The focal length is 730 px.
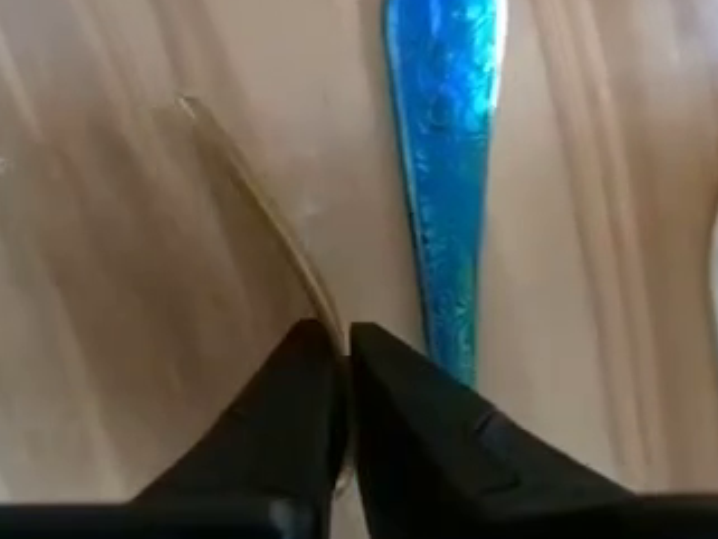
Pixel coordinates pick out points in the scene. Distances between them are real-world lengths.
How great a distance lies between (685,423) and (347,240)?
0.251ft

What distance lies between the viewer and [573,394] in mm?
138

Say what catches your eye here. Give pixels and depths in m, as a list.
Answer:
- thin gold utensil (265, 213): 0.113 m

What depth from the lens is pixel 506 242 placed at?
12.8 cm

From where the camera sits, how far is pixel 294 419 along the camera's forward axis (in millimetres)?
73

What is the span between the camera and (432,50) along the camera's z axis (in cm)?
11.3

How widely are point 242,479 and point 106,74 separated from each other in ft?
0.22

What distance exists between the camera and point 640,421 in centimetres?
14.4

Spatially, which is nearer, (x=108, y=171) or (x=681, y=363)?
(x=108, y=171)

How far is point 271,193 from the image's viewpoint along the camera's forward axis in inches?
4.46

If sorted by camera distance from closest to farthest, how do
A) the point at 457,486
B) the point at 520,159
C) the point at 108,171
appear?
1. the point at 457,486
2. the point at 108,171
3. the point at 520,159

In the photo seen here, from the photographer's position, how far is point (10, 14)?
9.6 centimetres

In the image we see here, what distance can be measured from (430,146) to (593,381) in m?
0.06

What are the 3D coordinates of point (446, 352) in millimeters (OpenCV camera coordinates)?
(14, 13, 124)

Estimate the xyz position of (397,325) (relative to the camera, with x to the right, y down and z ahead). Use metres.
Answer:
(0.006, 0.009, 0.124)

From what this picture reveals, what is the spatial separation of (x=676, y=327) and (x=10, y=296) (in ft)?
0.38

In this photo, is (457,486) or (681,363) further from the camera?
(681,363)

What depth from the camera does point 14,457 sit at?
10.7 cm
